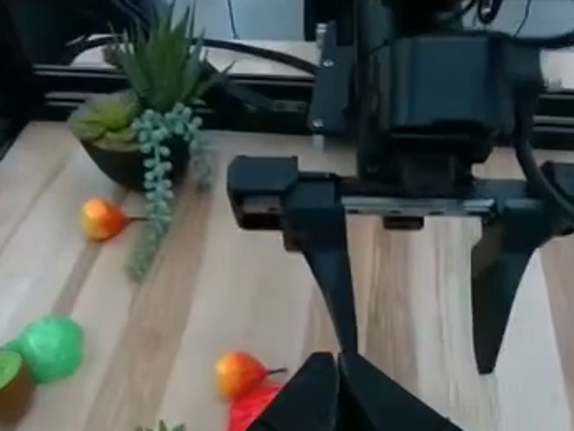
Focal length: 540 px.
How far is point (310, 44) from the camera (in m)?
0.648
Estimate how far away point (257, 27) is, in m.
2.356
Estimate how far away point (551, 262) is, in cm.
42.3
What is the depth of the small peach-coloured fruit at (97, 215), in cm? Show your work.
Real span ≈ 3.4 cm
Opposite edges: (85, 203), (116, 234)
Apparent span = sqrt((116 - 85)^2 + (234 - 203)^2) = 44 px
Depth = focal length * real span / apparent span = 540 * 3.4 / 44 = 41.7 cm
